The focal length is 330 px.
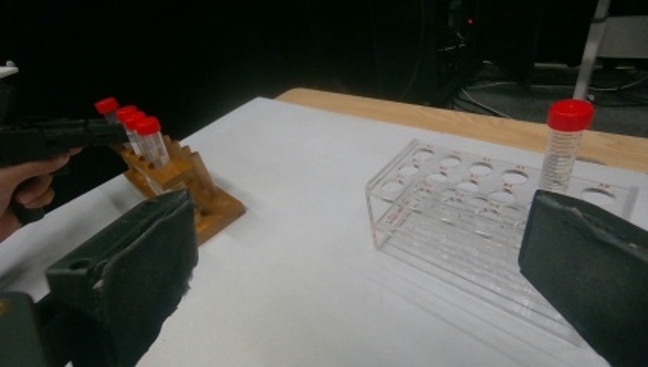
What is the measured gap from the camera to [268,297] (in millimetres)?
285

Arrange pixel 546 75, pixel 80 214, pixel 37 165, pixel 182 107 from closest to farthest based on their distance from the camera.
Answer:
pixel 37 165 → pixel 80 214 → pixel 182 107 → pixel 546 75

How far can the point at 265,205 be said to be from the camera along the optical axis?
1.274ft

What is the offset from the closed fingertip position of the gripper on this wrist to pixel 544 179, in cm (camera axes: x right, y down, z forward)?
(13.7, -0.9, 10.5)

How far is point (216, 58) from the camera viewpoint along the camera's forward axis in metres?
1.25

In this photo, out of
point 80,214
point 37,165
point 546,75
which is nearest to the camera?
point 37,165

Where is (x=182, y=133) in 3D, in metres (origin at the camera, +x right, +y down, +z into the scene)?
(-0.509, -0.178, 1.199)

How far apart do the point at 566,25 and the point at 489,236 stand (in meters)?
2.07

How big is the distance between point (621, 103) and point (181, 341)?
1.91 metres

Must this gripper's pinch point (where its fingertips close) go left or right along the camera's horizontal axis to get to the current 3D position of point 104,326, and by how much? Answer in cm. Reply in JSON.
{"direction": "left", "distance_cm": 4.6}

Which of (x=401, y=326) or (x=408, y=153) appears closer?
(x=401, y=326)

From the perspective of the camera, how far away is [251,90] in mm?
1427

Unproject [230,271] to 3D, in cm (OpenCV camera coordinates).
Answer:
(-8.9, 8.5, 31.8)

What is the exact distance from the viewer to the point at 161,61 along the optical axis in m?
1.07

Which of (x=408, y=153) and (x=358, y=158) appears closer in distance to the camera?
(x=408, y=153)

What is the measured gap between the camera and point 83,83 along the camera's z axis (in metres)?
0.91

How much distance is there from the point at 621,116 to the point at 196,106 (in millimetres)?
1713

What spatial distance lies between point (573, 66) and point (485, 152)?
1.92 m

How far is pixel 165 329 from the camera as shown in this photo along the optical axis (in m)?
0.28

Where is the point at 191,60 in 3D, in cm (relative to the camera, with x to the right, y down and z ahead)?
(-46.4, -43.2, 116.6)

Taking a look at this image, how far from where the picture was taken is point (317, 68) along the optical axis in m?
1.68

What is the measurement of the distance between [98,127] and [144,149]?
76mm

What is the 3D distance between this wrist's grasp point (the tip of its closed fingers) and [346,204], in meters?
0.25

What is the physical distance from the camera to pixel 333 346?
239 mm

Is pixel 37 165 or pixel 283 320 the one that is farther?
pixel 37 165

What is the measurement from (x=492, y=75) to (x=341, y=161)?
1.90 m

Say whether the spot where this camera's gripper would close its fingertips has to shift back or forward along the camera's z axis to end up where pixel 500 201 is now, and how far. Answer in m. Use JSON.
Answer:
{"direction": "forward", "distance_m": 0.111}
